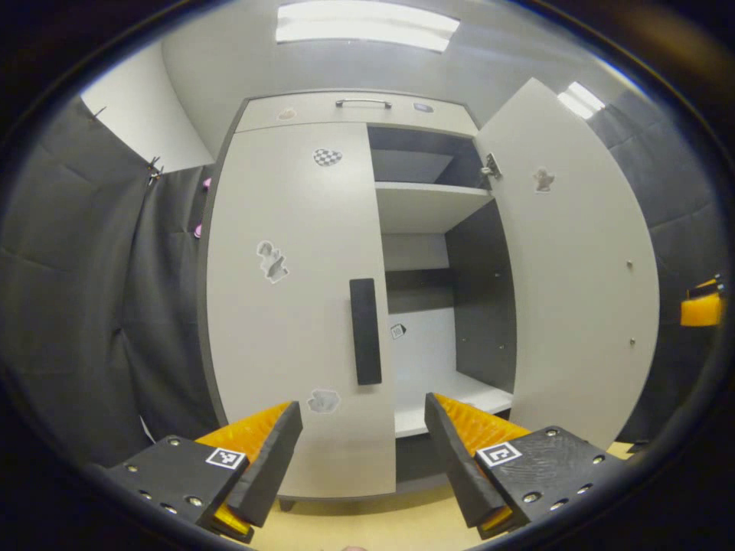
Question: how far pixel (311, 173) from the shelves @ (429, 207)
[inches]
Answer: 10.2in.

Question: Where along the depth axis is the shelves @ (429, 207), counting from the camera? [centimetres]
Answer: 48.8cm.

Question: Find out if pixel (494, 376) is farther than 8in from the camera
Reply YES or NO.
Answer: YES.

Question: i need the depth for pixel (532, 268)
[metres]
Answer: 0.336m.

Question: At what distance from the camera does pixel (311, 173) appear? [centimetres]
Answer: 35.6cm.

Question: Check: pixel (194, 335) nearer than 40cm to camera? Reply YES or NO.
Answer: NO.

